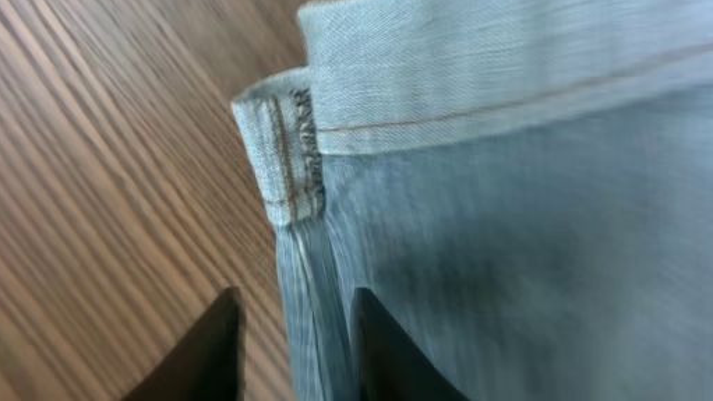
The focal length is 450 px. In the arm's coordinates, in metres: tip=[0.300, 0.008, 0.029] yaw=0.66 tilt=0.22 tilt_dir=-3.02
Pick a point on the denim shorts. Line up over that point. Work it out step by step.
Denim shorts: pixel (497, 147)
Spot straight below the gripper: (320, 228)
Gap right in the picture ≈ 0.043 m
Gap up in the picture ≈ 0.027 m
Picture right, in the arm's axes = (cos(yaw), sin(yaw)) = (cos(0.66), sin(0.66)) = (0.790, 0.613)
Picture up, in the arm's axes = (-sin(yaw), cos(yaw)) = (-0.613, 0.790)
Move = gap right * picture right + gap up * picture up = 0.043 * (0.790, 0.613) + 0.027 * (-0.613, 0.790) = (0.017, 0.048) m
Goal = tip + move = (0.300, 0.008) + (0.017, 0.048) = (0.317, 0.056) m
Distance to move = sqrt(0.017^2 + 0.048^2) = 0.051 m
Lined up already (within 0.02 m)? 0.051 >= 0.02, so no
